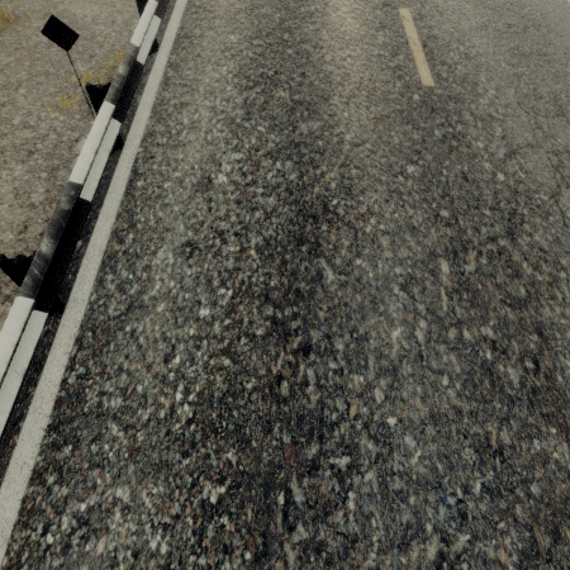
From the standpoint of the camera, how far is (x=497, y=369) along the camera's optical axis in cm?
319

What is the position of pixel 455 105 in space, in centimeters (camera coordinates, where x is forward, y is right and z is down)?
(496, 224, -235)

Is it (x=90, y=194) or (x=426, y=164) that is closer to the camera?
(x=90, y=194)

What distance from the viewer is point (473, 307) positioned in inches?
137

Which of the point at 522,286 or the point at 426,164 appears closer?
the point at 522,286

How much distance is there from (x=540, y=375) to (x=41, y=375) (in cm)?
386

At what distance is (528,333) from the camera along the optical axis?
335 centimetres

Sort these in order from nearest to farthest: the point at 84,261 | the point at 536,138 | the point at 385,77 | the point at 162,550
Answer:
the point at 162,550 < the point at 84,261 < the point at 536,138 < the point at 385,77

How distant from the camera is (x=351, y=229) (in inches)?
153

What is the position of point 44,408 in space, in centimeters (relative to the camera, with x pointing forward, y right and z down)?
(312, -169, 86)

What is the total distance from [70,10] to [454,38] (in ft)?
19.7

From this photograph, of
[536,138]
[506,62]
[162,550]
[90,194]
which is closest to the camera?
[162,550]

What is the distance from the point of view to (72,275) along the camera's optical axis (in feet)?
12.2

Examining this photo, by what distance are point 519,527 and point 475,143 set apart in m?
3.88

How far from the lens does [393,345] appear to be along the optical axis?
3.29 m

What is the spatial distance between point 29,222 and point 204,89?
2.54 metres

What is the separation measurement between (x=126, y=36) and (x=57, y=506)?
6.06 m

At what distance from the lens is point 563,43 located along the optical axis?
610 centimetres

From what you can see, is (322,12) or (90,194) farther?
(322,12)

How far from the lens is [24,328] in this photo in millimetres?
2646

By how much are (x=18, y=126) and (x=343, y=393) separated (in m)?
4.78

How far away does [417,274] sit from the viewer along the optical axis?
363cm

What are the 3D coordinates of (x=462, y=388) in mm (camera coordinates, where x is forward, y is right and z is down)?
(3113, 1387, 788)
